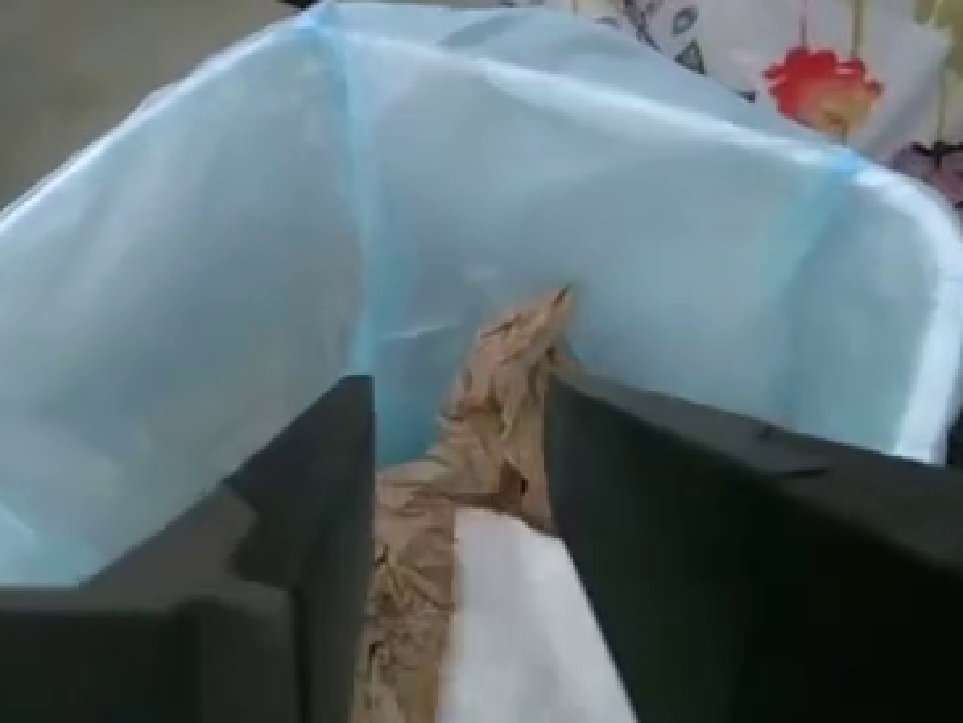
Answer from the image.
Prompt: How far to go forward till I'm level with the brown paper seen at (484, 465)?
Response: Estimated 12.3 cm.

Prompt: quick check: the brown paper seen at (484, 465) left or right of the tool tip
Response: Pretty sure it's right.

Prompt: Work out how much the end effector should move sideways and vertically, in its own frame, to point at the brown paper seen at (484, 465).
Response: It's 2.1 cm right and 9.3 cm down in the gripper's frame.

